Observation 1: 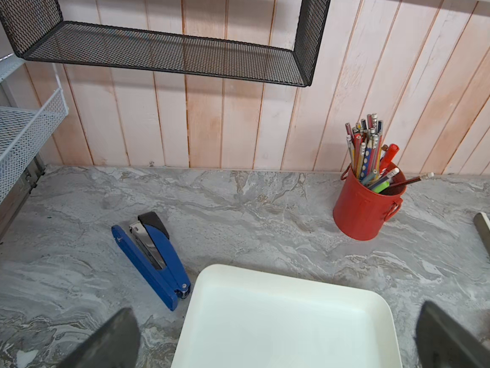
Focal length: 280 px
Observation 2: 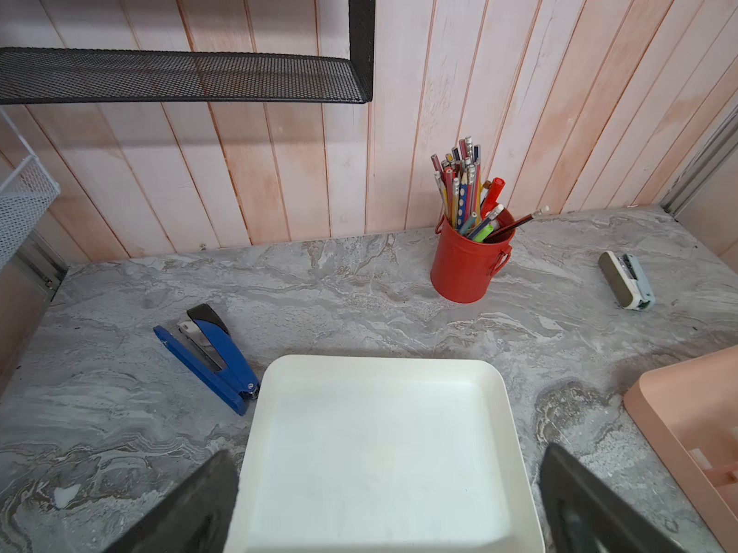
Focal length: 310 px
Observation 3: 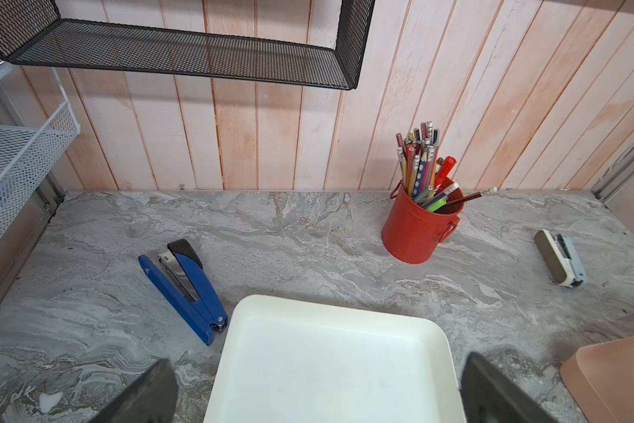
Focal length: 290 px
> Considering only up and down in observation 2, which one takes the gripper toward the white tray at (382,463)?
down
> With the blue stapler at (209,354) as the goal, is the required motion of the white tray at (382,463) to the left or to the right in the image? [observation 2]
left
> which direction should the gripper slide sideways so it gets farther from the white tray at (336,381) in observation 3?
left
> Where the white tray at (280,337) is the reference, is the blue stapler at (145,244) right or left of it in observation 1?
left
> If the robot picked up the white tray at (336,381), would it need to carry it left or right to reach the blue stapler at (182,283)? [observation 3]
left
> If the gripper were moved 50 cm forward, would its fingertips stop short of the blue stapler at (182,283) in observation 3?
no
